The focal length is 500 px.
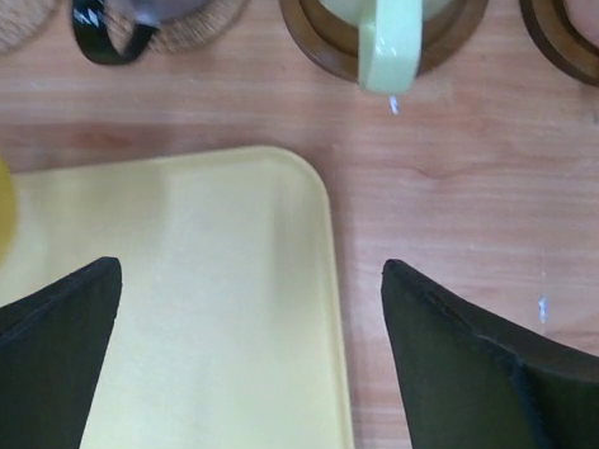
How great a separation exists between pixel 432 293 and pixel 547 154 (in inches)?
7.40

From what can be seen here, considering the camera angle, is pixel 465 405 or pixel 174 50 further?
pixel 174 50

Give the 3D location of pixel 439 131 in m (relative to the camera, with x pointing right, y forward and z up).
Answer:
(0.075, 0.267, 0.050)

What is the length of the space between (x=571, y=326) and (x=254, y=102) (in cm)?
20.8

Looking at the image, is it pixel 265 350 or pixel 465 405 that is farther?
pixel 265 350

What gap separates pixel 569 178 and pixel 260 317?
180 millimetres

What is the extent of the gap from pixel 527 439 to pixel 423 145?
0.212m

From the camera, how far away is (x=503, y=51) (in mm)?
263

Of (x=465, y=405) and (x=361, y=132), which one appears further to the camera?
(x=361, y=132)

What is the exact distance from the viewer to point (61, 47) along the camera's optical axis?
269 millimetres

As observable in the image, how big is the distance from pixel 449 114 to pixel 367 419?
0.563 ft

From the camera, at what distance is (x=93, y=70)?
10.61 inches

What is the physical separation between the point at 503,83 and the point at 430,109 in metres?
0.040

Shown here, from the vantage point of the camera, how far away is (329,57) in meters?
0.257

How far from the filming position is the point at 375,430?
277 mm

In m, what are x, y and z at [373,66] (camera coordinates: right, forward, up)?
(0.024, 0.163, 0.052)

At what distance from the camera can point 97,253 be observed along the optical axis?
10.80 inches

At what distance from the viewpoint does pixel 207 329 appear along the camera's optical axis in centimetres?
27.5

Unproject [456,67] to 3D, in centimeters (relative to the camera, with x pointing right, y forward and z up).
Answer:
(8.3, 26.4, 8.3)

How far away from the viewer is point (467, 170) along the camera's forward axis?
0.268 meters

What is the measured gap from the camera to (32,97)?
0.271 metres
